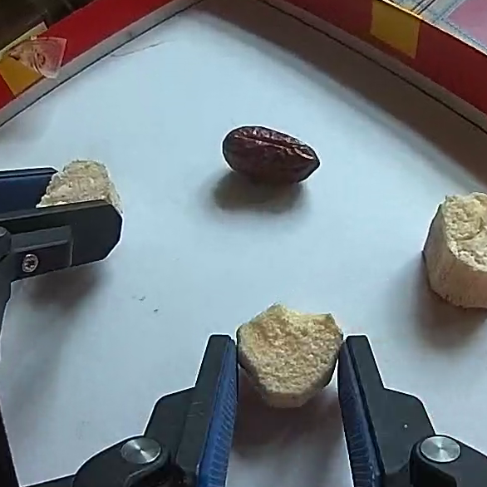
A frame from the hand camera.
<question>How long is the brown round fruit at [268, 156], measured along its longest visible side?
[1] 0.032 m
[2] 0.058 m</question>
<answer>1</answer>
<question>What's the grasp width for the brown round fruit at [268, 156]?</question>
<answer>0.017 m</answer>
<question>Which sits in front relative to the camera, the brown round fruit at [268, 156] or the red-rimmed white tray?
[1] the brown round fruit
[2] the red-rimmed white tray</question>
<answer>1</answer>
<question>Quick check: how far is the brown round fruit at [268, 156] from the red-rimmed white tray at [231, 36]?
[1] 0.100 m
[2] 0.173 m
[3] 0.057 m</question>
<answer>1</answer>
